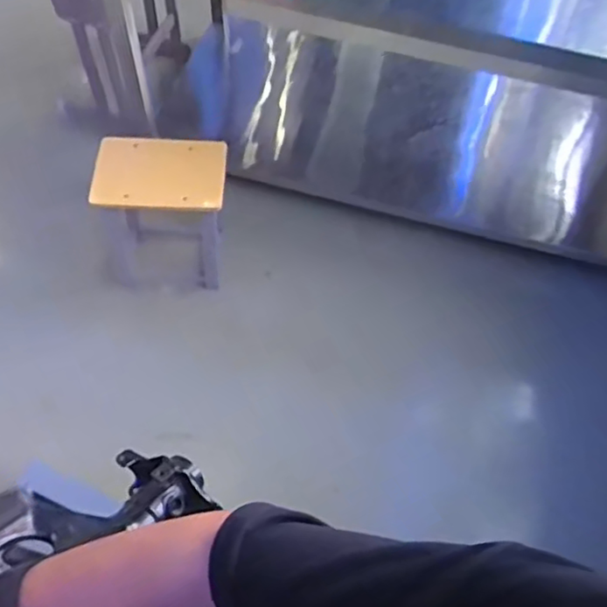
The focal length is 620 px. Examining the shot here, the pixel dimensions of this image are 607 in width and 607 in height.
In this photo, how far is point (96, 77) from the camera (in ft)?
6.77

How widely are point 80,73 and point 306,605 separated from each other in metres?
2.14

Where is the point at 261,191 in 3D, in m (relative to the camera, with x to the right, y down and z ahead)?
(-0.143, -0.384, 2.119)

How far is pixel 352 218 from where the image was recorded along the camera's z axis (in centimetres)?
208.9

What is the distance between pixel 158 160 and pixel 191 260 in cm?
31.3

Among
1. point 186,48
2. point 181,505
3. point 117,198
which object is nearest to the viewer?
point 181,505

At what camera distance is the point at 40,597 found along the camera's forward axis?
39.9cm

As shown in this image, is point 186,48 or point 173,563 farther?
point 186,48

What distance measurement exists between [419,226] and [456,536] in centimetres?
149.9

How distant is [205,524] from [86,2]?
74.34 inches

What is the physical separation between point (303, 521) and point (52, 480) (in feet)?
3.75

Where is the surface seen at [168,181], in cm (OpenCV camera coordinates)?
(-35.9, -32.4, 163.4)

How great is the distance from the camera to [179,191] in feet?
5.25

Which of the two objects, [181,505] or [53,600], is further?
[181,505]

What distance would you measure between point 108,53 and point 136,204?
707mm

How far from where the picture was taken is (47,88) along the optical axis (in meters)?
2.27

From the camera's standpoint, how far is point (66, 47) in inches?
80.52

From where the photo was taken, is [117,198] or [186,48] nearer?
[117,198]

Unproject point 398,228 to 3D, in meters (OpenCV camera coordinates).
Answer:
(0.313, -0.247, 2.031)

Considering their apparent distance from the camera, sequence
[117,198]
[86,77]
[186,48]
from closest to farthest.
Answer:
1. [117,198]
2. [86,77]
3. [186,48]

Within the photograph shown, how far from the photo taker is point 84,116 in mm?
2232

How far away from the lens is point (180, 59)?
8.492ft

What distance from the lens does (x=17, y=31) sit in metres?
2.13
